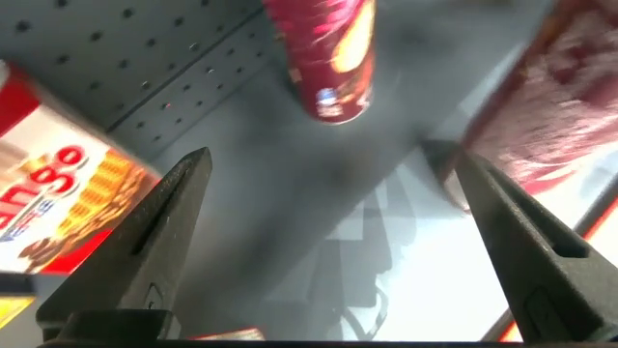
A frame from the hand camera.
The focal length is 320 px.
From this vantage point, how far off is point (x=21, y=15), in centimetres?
16.6 centimetres.

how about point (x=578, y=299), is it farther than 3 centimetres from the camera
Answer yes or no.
Yes.

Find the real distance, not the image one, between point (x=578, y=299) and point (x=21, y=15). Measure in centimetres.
25.6 centimetres.

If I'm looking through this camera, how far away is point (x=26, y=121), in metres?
0.150 metres.

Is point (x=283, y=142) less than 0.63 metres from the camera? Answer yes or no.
Yes.

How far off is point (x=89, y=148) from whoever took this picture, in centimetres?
18.4 centimetres.

